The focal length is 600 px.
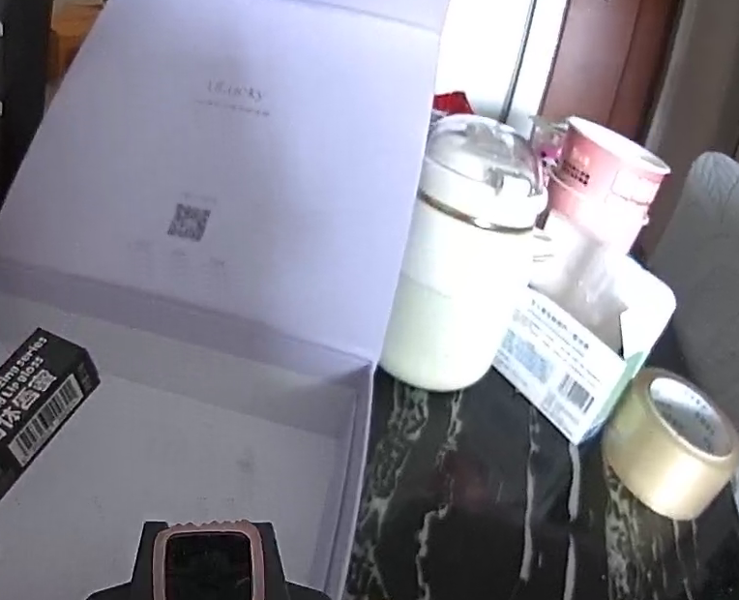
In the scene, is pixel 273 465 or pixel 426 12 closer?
pixel 273 465

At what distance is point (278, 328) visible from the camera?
0.289 m

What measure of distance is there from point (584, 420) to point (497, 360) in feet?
0.263

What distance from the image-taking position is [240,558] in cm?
9.2

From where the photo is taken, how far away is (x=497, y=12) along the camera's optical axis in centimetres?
83.8

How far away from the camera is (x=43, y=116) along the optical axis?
310mm

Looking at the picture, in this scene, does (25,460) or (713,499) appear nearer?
(25,460)

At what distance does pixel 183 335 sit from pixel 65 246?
0.266 ft

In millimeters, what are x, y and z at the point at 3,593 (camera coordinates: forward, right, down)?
(181, -141, 116)

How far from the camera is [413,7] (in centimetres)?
34.9

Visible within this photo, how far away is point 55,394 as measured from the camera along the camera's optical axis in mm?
164

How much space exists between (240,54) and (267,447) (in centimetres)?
23.2

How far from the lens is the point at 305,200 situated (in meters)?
0.310

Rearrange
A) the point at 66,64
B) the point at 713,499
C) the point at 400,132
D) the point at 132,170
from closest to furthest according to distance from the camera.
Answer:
the point at 132,170 < the point at 400,132 < the point at 713,499 < the point at 66,64

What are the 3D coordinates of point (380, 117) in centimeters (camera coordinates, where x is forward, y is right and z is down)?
(33.3, 1.0, -10.4)

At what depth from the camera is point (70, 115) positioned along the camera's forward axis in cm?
31.0

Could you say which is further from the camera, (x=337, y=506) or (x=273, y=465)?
(x=273, y=465)

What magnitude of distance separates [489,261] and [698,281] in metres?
0.488

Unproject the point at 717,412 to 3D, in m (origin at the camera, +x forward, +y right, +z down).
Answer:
(0.388, 0.267, 0.070)

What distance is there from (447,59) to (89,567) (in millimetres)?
868

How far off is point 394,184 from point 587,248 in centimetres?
16.4

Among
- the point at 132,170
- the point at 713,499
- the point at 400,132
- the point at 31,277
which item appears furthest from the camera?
the point at 713,499

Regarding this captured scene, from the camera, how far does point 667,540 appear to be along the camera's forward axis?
1.088 feet
